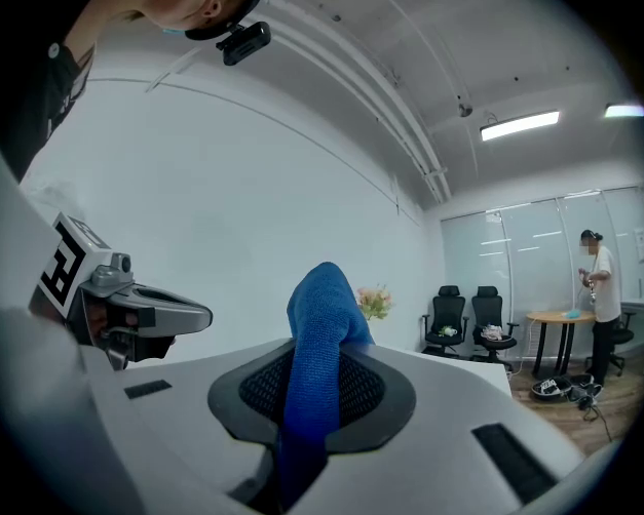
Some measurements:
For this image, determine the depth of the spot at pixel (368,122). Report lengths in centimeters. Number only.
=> 177.6
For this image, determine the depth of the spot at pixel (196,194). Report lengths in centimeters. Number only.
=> 55.1
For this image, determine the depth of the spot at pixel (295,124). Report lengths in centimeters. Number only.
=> 94.0
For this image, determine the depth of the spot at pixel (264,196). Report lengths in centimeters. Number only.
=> 76.6
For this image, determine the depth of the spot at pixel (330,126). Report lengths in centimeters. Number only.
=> 123.1
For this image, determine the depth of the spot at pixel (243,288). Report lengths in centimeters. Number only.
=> 65.5
